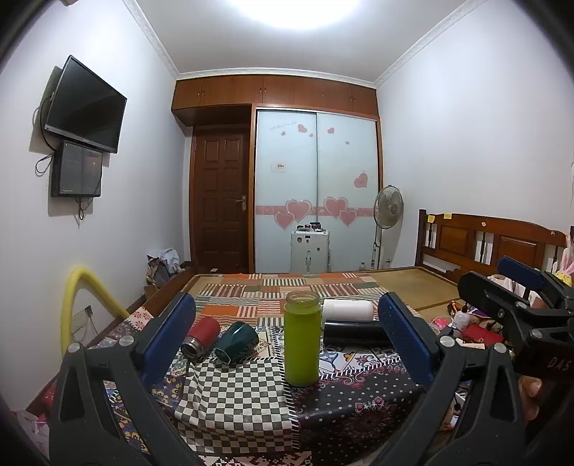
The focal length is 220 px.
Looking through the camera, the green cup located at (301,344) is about 32 centimeters away.
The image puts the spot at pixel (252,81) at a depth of 217 centimeters.
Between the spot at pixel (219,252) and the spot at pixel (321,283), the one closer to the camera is the spot at pixel (321,283).
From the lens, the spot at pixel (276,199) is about 241 centimeters away.
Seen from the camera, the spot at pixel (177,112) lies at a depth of 219 centimeters.
